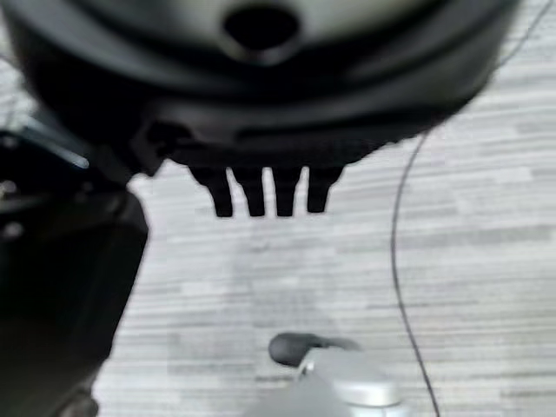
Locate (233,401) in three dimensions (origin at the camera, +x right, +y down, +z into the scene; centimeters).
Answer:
(-9.9, 41.1, 58.5)

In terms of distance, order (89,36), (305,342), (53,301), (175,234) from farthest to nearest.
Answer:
1. (175,234)
2. (305,342)
3. (53,301)
4. (89,36)

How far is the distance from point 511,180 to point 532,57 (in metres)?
0.373

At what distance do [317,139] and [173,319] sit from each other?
72.2 centimetres

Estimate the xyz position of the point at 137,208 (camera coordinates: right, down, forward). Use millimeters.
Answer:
(-49, -3, 92)

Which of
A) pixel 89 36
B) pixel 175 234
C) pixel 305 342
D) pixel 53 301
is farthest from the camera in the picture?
pixel 175 234

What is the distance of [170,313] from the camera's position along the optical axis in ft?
2.229

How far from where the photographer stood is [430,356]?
0.538m

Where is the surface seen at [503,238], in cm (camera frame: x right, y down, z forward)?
(49.6, 4.6, 57.4)

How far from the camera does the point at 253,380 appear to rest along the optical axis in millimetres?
594

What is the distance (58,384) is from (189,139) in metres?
0.087

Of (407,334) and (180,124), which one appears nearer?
(180,124)

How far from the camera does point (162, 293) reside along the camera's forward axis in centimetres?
70.0

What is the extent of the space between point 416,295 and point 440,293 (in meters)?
0.048

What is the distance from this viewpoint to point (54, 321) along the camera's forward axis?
7.8 centimetres

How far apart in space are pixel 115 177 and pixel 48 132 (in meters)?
0.019

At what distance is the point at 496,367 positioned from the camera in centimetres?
51.3

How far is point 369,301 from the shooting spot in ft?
1.914

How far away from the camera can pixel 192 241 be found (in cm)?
72.1

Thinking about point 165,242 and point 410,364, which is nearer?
point 410,364

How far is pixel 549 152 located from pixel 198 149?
2.808 ft

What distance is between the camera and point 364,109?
60 mm

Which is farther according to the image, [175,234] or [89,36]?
[175,234]
